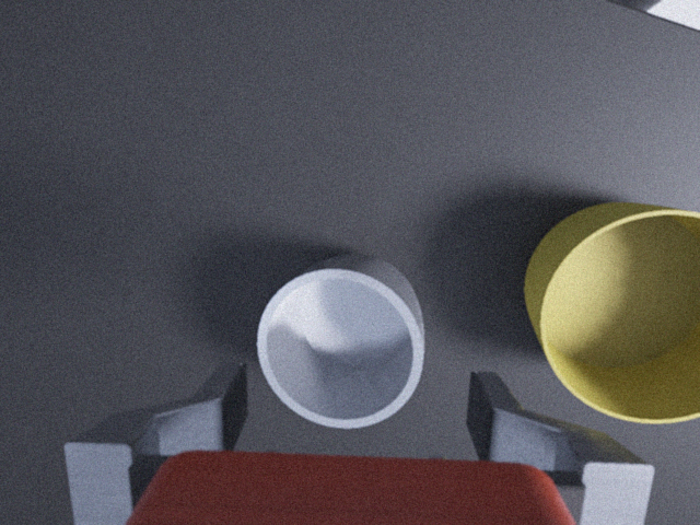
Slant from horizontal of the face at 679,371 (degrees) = 88
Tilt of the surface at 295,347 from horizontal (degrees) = 85
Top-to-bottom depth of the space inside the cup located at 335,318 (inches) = 2
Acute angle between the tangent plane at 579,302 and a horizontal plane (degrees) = 0
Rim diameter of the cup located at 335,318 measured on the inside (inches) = 3
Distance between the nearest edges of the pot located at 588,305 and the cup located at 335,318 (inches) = 2
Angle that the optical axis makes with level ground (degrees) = 74
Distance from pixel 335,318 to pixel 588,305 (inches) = 6
